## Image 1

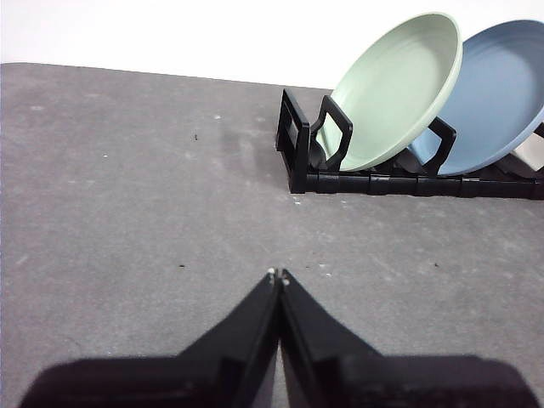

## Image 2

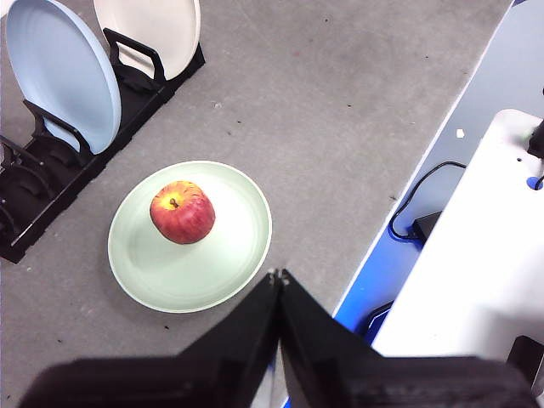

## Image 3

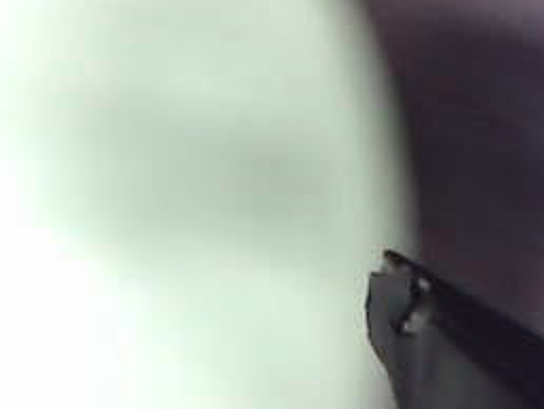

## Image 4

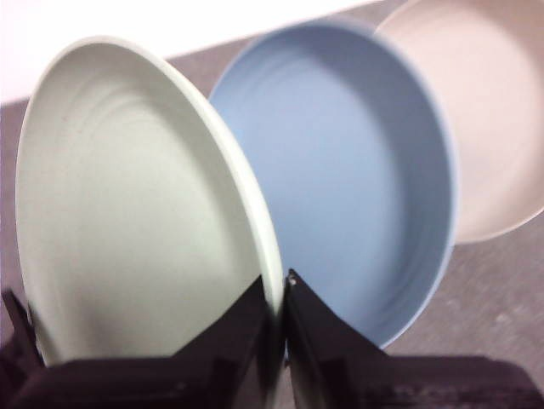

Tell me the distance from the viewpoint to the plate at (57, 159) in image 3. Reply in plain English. The depth is 23 cm.
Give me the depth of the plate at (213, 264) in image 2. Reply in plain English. Looks like 48 cm.
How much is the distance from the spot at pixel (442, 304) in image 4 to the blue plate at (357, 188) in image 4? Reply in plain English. Close to 15 cm.
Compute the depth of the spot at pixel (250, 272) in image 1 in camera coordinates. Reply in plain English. I'd estimate 31 cm.
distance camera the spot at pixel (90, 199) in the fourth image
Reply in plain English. I'd estimate 20 cm.
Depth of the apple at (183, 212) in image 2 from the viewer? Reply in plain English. 45 cm, roughly.
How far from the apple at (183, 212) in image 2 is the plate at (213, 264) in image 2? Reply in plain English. Looks like 8 cm.
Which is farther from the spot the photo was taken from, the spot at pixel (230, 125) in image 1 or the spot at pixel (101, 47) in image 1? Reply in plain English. The spot at pixel (101, 47) in image 1 is deeper.
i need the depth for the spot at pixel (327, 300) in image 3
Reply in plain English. Somewhere near 20 cm.
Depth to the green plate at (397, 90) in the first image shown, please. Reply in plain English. Looks like 46 cm.
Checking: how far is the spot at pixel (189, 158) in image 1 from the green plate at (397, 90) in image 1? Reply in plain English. Close to 26 cm.
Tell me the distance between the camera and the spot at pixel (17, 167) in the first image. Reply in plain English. I'd estimate 39 cm.
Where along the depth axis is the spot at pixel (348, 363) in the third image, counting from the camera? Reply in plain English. Close to 19 cm.
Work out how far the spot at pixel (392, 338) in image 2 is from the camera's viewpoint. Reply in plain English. Somewhere near 42 cm.
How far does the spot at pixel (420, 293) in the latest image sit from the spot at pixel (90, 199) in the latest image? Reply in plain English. That's roughly 18 cm.
